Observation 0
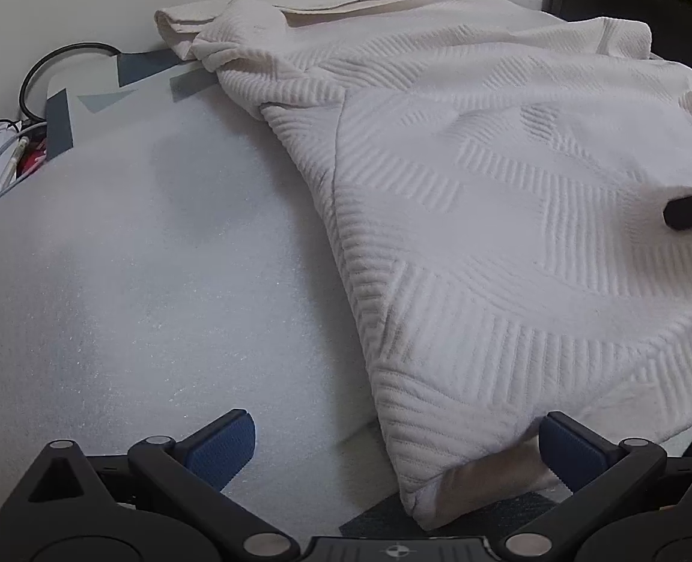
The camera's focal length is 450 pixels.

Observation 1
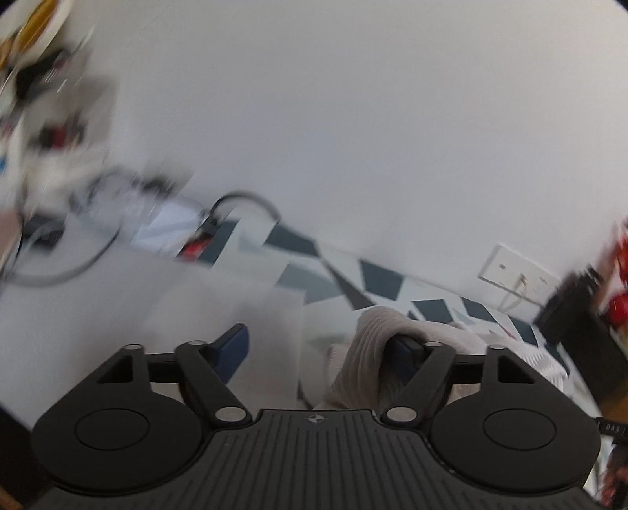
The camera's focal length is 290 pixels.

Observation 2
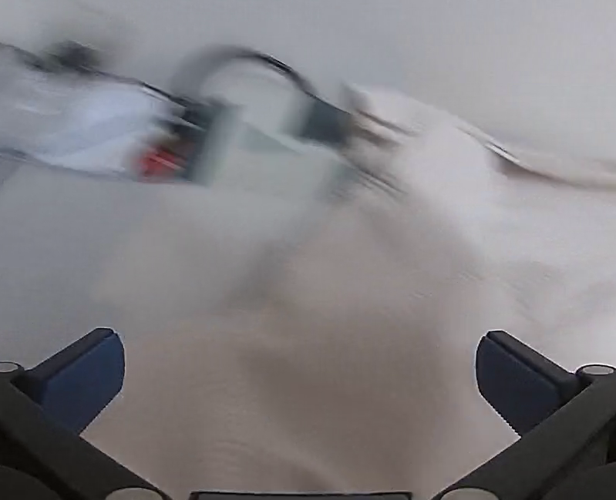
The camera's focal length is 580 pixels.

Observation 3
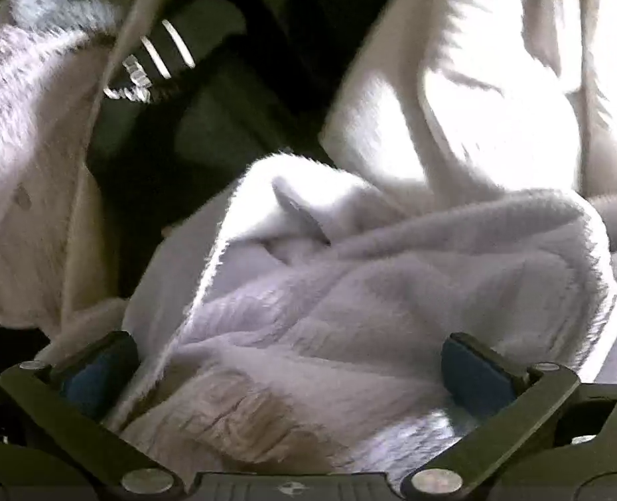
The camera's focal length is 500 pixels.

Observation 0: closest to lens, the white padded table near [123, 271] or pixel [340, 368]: Pixel [340, 368].
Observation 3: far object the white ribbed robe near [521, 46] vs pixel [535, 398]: The white ribbed robe near [521, 46].
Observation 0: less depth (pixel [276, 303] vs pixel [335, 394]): Pixel [335, 394].
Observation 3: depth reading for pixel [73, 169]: 23.1 centimeters.
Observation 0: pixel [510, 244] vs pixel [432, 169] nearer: Pixel [510, 244].
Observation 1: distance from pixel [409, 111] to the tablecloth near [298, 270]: 34.9 centimeters.
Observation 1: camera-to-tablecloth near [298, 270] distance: 48.8 centimeters.
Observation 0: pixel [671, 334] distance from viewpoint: 16.1 centimeters.
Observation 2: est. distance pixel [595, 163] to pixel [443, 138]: 23.8 centimeters.
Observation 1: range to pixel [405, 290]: 55.9 centimeters.
